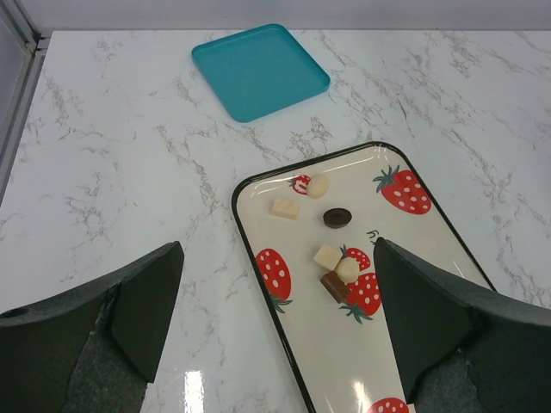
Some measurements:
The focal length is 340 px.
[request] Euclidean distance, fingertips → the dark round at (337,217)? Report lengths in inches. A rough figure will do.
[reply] Around 12 inches.
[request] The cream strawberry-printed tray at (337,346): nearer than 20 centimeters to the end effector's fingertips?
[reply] No.
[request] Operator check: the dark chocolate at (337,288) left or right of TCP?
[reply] Right.
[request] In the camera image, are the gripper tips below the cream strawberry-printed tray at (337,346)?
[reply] No.
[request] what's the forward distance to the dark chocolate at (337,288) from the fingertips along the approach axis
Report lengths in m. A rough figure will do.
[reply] Around 0.09 meters.
